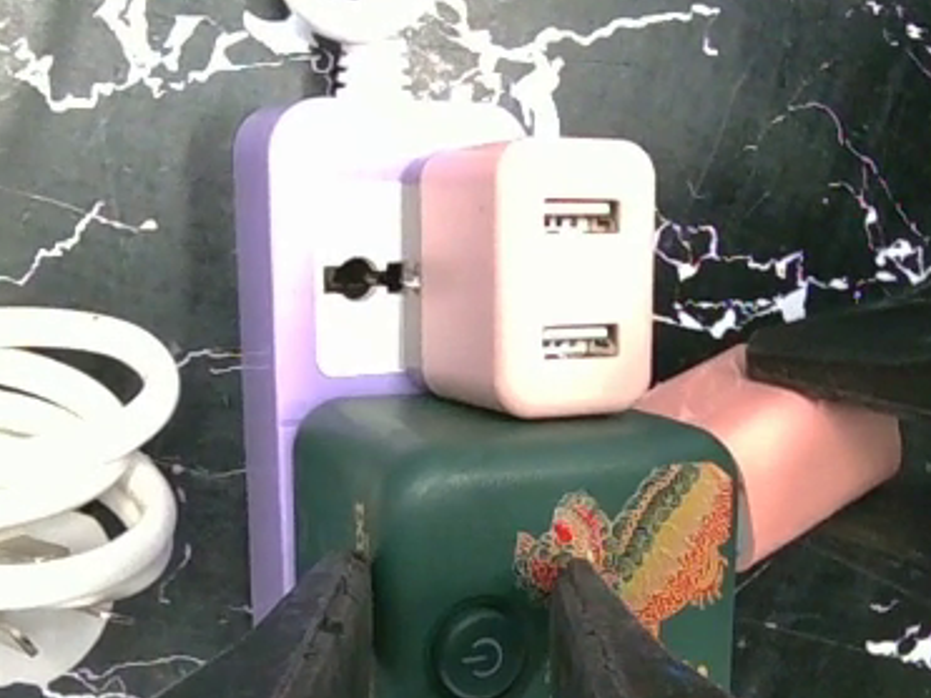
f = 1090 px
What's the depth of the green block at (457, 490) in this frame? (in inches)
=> 5.5 in
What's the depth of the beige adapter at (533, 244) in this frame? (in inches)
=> 6.0 in
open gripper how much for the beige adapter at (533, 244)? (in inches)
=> 1.5 in
